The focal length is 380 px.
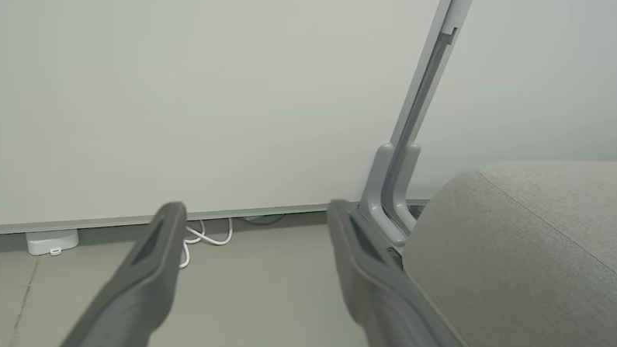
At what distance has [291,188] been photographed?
0.849 meters

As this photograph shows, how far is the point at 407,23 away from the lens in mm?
754

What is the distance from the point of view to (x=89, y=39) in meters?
0.542

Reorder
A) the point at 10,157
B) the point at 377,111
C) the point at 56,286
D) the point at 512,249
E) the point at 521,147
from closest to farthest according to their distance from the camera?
the point at 512,249 < the point at 10,157 < the point at 56,286 < the point at 377,111 < the point at 521,147

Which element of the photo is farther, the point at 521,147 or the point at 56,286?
the point at 521,147

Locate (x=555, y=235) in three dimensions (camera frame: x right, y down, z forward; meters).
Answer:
(0.306, 0.078, 0.494)

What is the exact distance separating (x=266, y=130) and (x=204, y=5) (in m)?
0.254

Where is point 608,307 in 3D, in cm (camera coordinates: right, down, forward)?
(32.0, 14.3, 42.0)

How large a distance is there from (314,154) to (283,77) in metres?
0.193

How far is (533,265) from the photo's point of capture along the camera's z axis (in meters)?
0.494

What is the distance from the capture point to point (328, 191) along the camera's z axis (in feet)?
2.940

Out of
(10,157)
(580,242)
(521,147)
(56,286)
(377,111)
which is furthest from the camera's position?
(521,147)

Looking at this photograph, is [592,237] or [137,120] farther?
[137,120]

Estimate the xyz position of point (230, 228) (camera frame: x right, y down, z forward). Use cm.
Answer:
(-18.4, 13.1, 87.6)

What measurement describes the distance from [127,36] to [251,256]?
49.3 cm

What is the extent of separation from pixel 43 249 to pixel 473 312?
2.523 ft

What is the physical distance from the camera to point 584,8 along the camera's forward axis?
35.19 inches

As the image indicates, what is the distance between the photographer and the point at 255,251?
0.836 metres

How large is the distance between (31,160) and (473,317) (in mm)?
746

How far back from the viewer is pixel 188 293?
68.9cm

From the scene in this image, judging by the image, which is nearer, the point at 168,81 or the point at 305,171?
the point at 168,81

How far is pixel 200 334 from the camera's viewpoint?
622 millimetres

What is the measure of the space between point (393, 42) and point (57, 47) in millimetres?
590
